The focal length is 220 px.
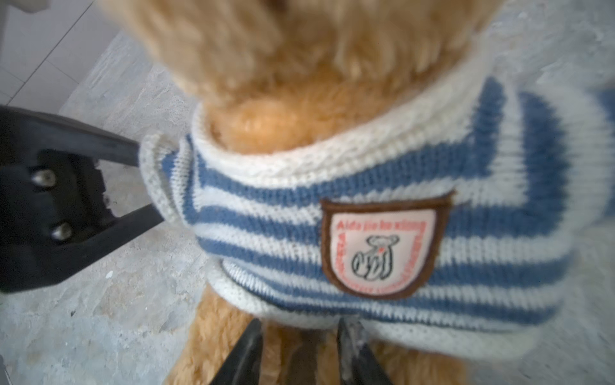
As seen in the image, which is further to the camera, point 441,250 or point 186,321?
point 186,321

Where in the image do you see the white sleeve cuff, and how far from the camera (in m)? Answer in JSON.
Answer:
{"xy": [156, 176], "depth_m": 0.100}

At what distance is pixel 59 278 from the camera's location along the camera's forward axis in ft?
0.30

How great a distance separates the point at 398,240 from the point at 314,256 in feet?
0.08

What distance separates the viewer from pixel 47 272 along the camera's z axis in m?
0.09

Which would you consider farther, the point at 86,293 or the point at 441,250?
the point at 86,293

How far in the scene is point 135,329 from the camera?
7.28 inches

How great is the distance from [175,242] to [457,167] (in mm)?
218

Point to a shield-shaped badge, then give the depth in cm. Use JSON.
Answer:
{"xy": [382, 247], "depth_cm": 6.2}

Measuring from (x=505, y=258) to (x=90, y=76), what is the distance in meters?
0.66

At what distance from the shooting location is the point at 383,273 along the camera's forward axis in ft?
0.22

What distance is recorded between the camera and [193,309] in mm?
172

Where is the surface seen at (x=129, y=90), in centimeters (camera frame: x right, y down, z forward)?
(-27.1, -17.8, 35.3)

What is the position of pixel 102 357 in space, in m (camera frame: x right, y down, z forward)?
(-0.168, 0.121, 0.187)

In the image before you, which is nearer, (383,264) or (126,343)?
(383,264)

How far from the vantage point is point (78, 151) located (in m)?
0.09

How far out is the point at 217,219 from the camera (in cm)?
7.6

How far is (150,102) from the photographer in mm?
317

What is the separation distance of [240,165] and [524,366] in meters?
0.15
